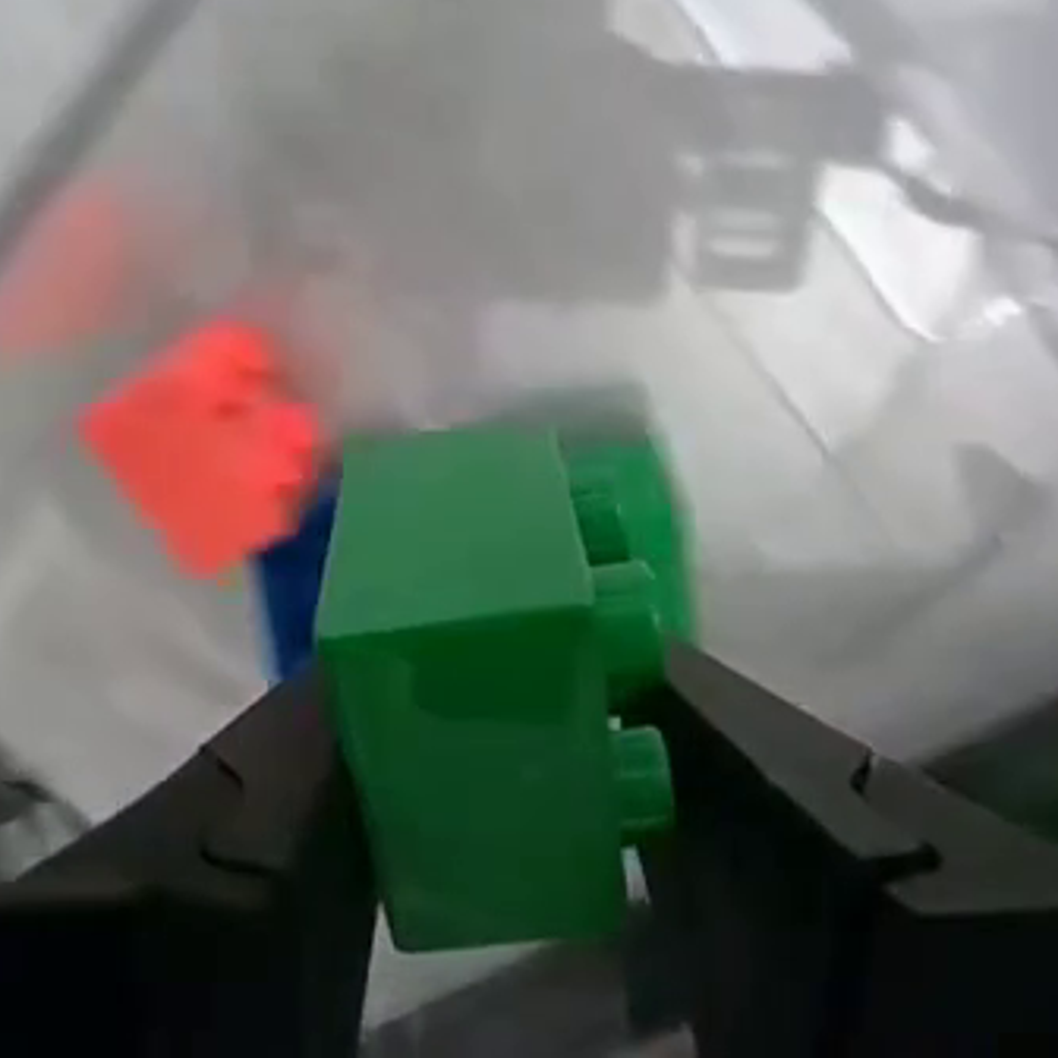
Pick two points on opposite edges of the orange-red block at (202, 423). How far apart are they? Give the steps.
Actual size ~ 3.4 cm
Opposite edges: (152, 356), (284, 533)
Apparent size = sqrt((284 - 152)**2 + (533 - 356)**2) = 221 px
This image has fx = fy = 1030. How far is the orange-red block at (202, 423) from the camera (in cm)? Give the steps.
Depth = focal length * actual size / apparent size = 1030 * 3.4 / 221 = 15.8 cm
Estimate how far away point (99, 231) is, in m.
0.176
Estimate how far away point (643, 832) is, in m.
0.083
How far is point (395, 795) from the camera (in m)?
0.079
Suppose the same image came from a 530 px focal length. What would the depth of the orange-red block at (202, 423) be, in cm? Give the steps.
Depth = focal length * actual size / apparent size = 530 * 3.4 / 221 = 8.2 cm
